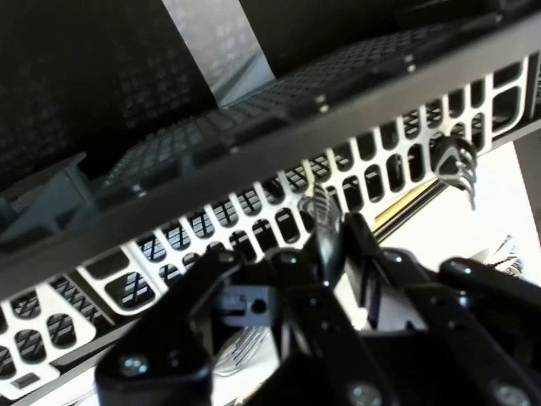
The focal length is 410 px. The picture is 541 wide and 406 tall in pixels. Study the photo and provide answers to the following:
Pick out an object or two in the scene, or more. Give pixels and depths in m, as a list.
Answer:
- metal spoon (328, 225): 0.156 m

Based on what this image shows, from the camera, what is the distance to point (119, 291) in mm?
202

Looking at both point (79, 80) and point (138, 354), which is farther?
point (79, 80)

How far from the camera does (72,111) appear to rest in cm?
29.3

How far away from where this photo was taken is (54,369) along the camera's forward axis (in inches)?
8.26

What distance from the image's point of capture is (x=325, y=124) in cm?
11.8

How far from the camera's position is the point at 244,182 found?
121 millimetres

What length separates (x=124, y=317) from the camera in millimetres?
211

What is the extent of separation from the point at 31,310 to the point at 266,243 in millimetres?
114

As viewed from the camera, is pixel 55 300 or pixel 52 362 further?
pixel 52 362

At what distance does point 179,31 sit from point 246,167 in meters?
0.214

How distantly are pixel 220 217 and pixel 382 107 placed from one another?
10.5 centimetres

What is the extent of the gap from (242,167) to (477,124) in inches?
6.42

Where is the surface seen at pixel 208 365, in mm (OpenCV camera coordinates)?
(-13, 34, 87)

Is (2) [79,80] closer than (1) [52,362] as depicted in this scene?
No

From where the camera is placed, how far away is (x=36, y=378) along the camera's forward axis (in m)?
0.211

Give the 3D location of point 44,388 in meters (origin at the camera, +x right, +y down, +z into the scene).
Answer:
(-0.119, 0.098, 0.216)

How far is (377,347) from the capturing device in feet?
0.263
